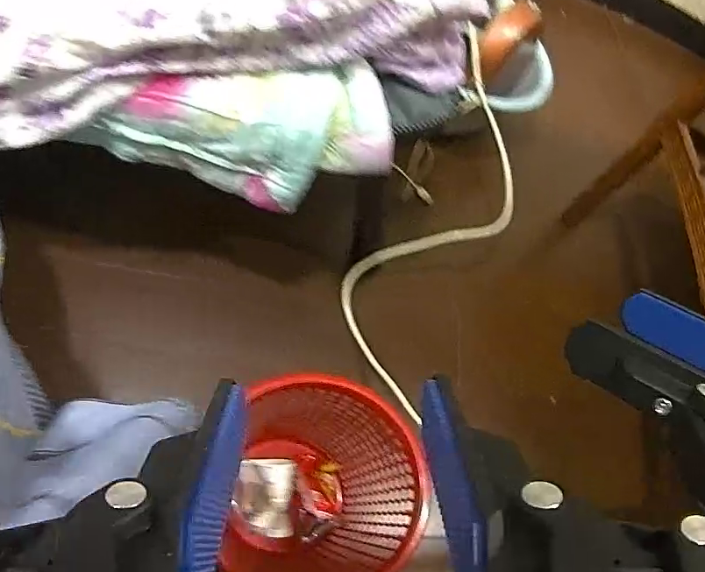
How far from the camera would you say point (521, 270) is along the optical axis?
83.0 cm

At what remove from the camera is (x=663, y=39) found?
1412mm

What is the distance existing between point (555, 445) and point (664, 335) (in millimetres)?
609

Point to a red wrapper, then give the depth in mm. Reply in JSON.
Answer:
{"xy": [325, 481], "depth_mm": 566}

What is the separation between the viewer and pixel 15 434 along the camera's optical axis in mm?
304

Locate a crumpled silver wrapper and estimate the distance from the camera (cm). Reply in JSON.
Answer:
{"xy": [268, 490], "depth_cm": 53.8}

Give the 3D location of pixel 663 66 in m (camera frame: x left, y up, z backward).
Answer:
(-0.934, 0.638, -1.319)

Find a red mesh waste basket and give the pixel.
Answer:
(387, 468)

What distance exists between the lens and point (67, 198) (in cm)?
66.4

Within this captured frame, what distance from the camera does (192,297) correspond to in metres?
0.665

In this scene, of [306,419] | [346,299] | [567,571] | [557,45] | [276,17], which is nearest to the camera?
[567,571]

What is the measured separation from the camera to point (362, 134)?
0.456m

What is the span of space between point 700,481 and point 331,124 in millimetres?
408

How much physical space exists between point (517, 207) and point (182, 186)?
1.790ft

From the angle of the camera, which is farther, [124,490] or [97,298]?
[97,298]

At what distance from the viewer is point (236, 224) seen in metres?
0.722

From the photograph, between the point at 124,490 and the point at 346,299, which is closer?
the point at 124,490

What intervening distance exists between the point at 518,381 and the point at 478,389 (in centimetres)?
7.0

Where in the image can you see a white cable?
(423, 243)

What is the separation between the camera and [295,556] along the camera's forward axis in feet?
1.754

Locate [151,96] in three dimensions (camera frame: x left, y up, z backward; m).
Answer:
(0.167, 0.157, -0.408)
